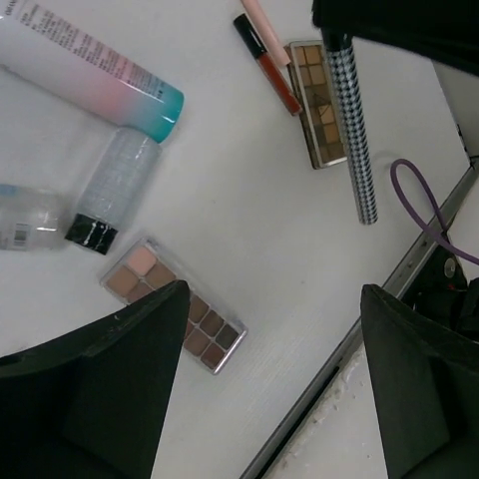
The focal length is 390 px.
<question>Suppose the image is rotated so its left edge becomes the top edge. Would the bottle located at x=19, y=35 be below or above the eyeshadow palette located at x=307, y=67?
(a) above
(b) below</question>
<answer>a</answer>
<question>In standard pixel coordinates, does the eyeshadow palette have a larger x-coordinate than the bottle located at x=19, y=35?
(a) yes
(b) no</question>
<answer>a</answer>
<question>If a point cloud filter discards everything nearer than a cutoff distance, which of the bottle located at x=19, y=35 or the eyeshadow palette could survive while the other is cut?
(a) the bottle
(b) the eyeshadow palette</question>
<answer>b</answer>
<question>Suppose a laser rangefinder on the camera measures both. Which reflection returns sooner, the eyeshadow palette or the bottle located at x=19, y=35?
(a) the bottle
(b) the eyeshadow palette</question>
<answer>a</answer>
